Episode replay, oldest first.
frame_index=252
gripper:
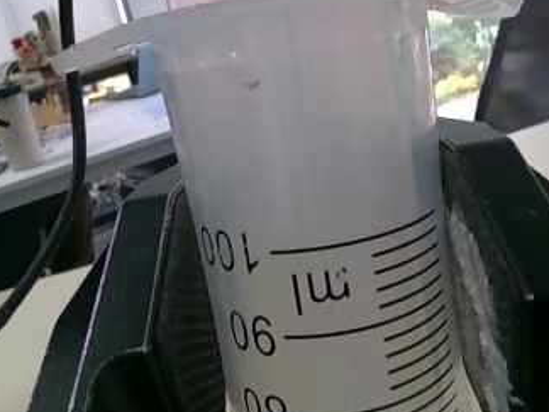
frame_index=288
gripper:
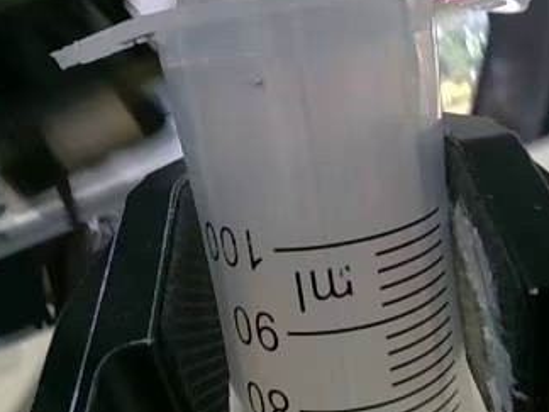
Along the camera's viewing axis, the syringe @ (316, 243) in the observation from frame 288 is 8 centimetres out.
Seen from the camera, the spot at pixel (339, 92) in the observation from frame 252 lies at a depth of 7 centimetres.
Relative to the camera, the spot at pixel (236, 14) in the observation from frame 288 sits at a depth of 7 centimetres.
